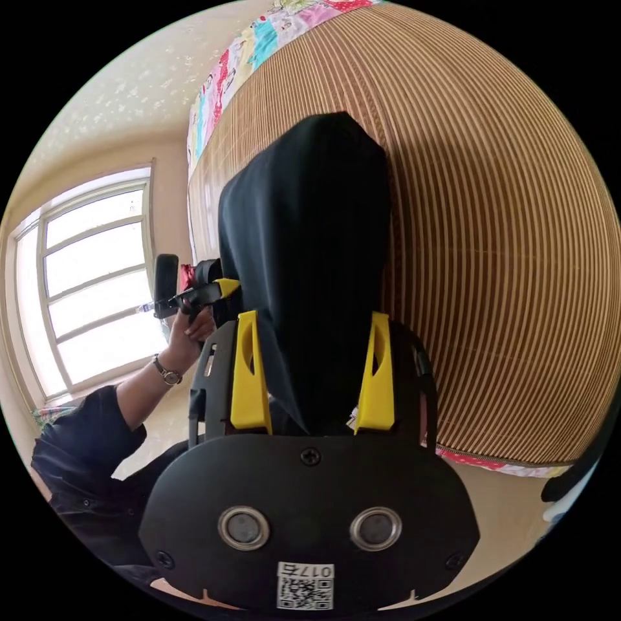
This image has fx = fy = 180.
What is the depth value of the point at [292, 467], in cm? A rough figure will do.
About 4 centimeters.
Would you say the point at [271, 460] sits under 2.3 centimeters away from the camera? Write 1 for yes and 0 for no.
0
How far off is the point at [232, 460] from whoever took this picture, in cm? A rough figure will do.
About 4 centimeters.
